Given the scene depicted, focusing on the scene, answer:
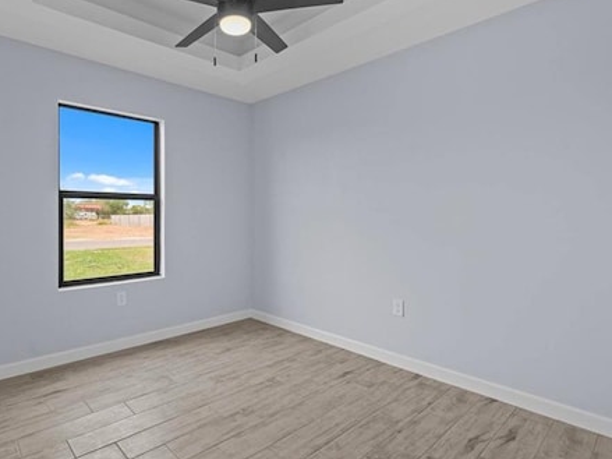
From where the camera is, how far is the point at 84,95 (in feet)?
10.6

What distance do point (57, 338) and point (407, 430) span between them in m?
2.76

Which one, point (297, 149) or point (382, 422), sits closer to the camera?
point (382, 422)

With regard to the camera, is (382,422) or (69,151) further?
(69,151)

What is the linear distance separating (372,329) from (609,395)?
1597 mm

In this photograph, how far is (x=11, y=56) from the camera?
2.82 m

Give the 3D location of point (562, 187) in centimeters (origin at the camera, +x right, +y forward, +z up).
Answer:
(156, 253, 26)

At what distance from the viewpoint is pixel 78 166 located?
3392 millimetres

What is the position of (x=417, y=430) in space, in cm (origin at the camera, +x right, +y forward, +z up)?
(64, 241, -116)

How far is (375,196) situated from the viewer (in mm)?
3486

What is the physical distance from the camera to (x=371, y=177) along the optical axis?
3.51m

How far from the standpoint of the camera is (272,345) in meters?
3.78

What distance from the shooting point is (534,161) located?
2.64 meters

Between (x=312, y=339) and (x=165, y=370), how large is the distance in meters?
1.46

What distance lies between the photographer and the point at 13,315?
2913mm

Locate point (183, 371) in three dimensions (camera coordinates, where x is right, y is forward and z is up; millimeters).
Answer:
(-977, 3110, -1118)

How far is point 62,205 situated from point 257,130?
2.25 metres

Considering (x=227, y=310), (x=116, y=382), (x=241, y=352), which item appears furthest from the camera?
(x=227, y=310)

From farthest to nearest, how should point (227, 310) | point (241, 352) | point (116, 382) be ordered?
point (227, 310), point (241, 352), point (116, 382)

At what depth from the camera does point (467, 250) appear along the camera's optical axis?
9.68ft

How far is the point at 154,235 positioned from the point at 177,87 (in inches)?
60.4

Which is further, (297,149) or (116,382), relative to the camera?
(297,149)

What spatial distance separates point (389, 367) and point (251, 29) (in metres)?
2.72
